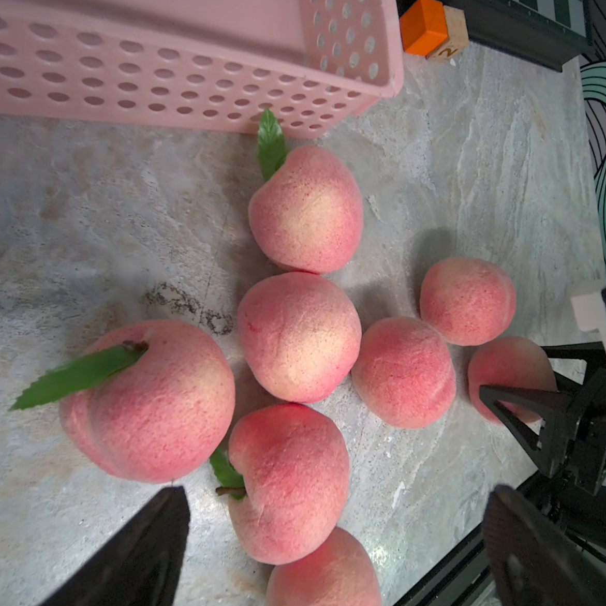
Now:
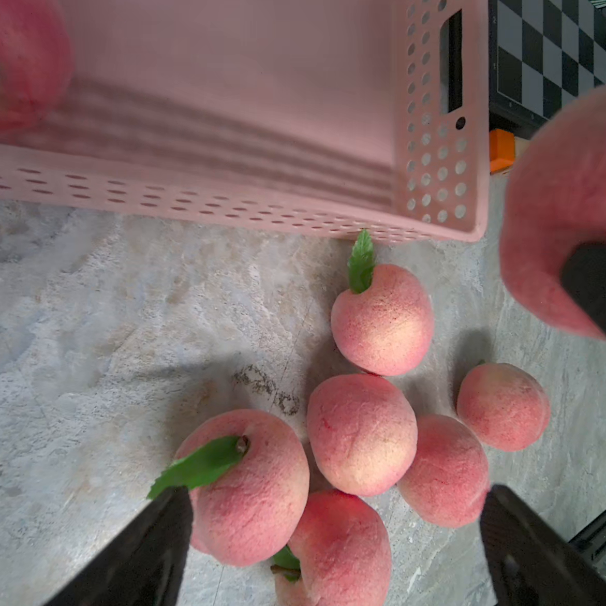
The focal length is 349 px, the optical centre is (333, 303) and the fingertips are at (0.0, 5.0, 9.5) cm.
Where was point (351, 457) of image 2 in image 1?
[280, 354]
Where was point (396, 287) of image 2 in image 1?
[306, 161]
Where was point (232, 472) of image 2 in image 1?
[122, 375]
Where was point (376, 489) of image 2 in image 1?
[317, 388]
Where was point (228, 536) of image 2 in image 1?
[124, 443]
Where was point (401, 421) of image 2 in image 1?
[333, 309]
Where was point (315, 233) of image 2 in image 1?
[215, 125]
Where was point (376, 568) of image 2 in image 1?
[325, 468]
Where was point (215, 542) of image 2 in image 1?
[114, 453]
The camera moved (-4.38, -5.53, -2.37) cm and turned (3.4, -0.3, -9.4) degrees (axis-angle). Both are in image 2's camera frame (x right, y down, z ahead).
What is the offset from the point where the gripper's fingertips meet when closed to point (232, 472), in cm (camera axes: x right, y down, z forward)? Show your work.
Match in image 1: (122, 375)
Lens distortion: small
With the camera's turn undone = (122, 375) rotated by (-3.4, 0.3, 9.4) degrees = (111, 361)
Shift in x = 111 - 232 = -121 px
Pixels from centre = 111 - 333 = -222 px
Depth = (focal length × move right - pixels from centre × move ahead) / shift = (349 × (-4.38) - (-222) × (-2.37)) / (-121) = (-1528.62 - 526.14) / (-121) = -2054.76 / (-121) = 17.0 cm
Right of the camera ≈ -4.9 cm
Down from the camera ≈ 7.7 cm
Offset = (right, down, depth) - fingertips = (-4.9, 7.7, 17.0) - (0.0, 5.0, 9.5) = (-4.9, 2.7, 7.5) cm
Between the fingers? no
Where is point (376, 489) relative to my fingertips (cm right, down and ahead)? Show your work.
Match in image 1: (317, 388)
Lens distortion: small, but non-square pixels can throw off triangulation
Depth ≈ 22.0 cm
Right of the camera ≈ 2.7 cm
Down from the camera ≈ 11.0 cm
Offset = (right, down, depth) - fingertips = (2.7, 11.0, 22.0) - (0.0, 5.0, 9.5) = (2.7, 6.0, 12.5) cm
Between the fingers? no
